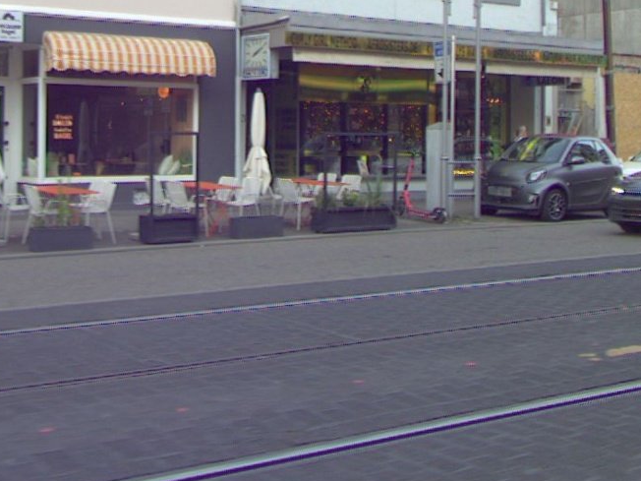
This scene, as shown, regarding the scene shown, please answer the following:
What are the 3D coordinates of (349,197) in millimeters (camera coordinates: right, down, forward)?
(431, -684, 15840)

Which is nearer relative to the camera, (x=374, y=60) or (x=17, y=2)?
(x=17, y=2)

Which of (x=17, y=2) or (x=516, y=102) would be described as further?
(x=516, y=102)

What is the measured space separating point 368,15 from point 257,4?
2.24 metres

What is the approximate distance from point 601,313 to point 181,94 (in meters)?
12.1

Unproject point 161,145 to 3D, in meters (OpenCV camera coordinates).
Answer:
(-3.30, -1.89, 19.90)

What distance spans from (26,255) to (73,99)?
13.0 m

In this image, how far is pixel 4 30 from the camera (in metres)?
15.4

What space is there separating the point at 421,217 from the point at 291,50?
3.79 m

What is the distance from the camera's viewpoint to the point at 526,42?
22065 millimetres

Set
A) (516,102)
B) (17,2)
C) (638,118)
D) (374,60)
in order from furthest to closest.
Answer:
1. (638,118)
2. (516,102)
3. (374,60)
4. (17,2)

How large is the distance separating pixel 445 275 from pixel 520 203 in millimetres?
9171

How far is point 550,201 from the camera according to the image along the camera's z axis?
18730 millimetres

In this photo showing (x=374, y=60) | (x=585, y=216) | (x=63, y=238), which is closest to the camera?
(x=63, y=238)

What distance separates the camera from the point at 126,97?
2159cm

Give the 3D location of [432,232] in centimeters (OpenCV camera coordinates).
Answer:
(158, -14, 1481)

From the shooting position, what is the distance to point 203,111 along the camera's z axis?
61.5ft

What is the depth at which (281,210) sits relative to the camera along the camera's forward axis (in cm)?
1749

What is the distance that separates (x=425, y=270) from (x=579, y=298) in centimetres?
170

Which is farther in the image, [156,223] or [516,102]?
[516,102]

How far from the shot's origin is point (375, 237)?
14.0 meters

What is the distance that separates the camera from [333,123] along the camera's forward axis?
824 inches

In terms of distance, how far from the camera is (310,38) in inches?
714
